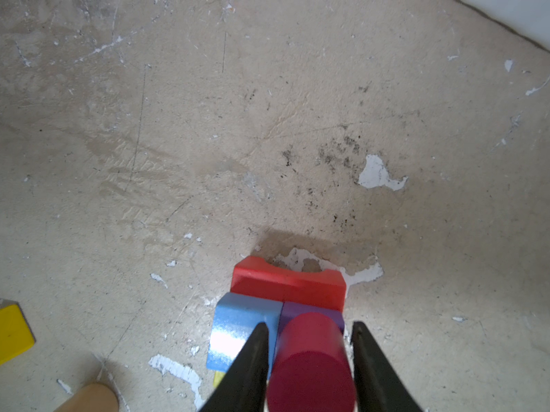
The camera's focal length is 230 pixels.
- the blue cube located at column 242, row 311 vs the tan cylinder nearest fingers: The blue cube.
